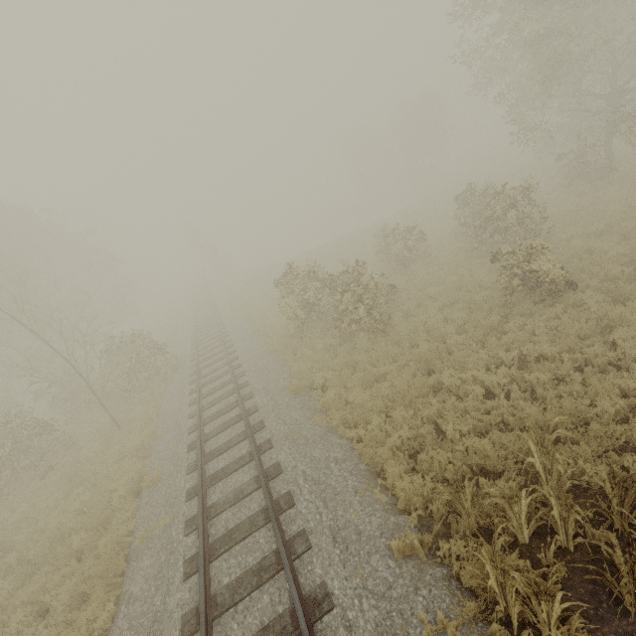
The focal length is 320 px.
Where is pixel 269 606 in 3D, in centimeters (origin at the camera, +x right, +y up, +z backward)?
(-79, -471, -519)

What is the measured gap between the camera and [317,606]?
4.88 metres

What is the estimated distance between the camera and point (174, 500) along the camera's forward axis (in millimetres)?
8398

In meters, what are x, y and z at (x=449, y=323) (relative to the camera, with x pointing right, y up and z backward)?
(4.76, -0.20, -11.49)

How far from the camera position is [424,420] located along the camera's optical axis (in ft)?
26.0

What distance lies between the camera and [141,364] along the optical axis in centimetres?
1772

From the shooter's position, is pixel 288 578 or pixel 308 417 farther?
pixel 308 417

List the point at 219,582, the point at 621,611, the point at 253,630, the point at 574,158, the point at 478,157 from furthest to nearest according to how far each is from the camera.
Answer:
the point at 478,157 > the point at 574,158 > the point at 219,582 > the point at 253,630 > the point at 621,611

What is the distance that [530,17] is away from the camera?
45.9ft

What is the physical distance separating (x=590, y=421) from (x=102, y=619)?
34.7 feet

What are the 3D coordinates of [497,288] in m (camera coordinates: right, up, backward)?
(6.82, 1.11, -12.09)

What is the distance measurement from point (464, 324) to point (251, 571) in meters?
9.60

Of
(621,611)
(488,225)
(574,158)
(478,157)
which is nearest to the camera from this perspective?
(621,611)

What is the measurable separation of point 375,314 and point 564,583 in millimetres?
8650

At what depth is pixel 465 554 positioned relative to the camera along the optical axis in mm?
4949

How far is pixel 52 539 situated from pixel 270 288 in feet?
67.4

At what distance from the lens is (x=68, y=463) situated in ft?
44.1

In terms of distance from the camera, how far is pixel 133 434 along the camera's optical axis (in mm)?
12758

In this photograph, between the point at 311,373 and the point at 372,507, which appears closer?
the point at 372,507

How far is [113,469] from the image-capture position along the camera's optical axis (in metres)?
11.0
